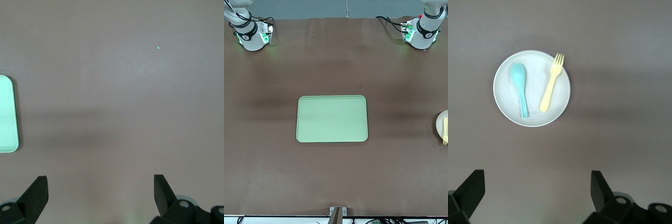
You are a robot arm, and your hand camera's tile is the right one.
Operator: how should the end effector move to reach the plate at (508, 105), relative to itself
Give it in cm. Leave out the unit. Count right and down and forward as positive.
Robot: [-10.1, -5.6, +33.4]
